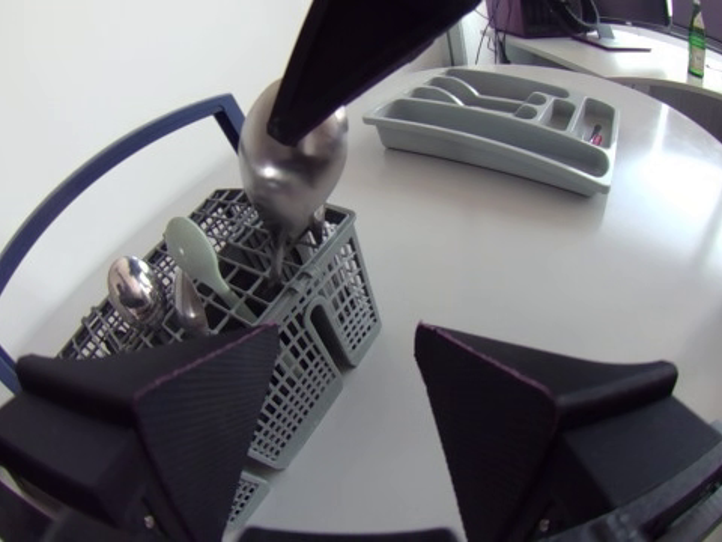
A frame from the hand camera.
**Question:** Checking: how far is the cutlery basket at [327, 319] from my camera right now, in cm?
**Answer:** 20.4 centimetres

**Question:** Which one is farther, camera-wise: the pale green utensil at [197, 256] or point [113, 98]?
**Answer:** point [113, 98]

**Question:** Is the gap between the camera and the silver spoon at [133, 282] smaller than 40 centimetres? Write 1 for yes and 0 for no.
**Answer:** 1

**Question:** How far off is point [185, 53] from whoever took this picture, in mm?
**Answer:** 481 millimetres

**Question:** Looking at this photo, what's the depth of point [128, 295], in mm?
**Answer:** 164 millimetres

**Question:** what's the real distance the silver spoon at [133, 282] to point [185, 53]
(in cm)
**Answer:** 55.4 centimetres

